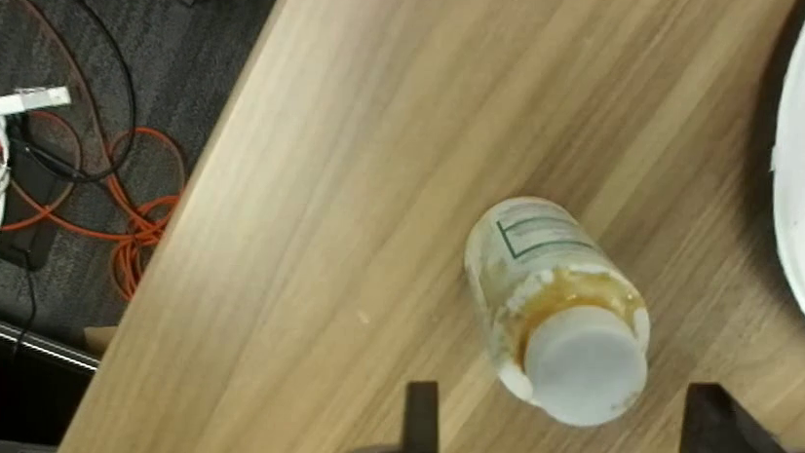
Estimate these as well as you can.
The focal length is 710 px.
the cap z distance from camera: 0.163 meters
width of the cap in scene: 0.028 meters
